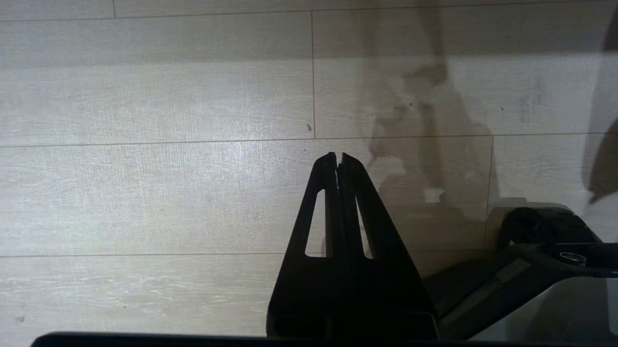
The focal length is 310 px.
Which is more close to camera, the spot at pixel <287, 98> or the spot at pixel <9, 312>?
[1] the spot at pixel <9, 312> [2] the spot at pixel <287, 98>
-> 2
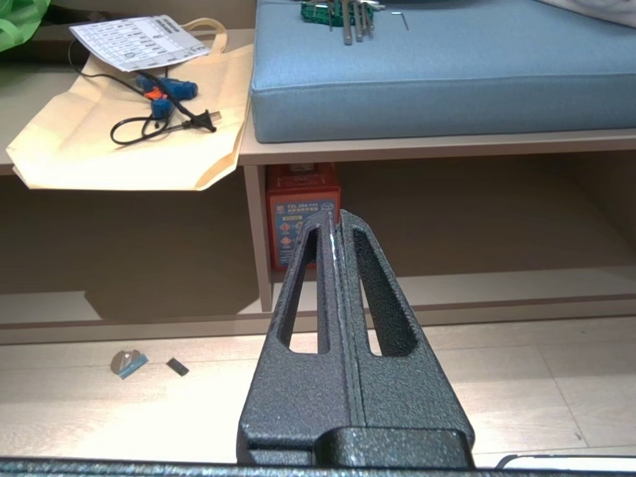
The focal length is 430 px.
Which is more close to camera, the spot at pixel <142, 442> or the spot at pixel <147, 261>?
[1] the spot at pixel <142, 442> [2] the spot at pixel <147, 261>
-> 1
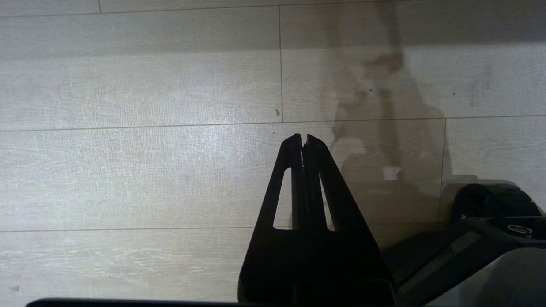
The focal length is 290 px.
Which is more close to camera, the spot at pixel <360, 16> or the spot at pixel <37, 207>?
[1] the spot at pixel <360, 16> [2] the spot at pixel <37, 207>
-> 1
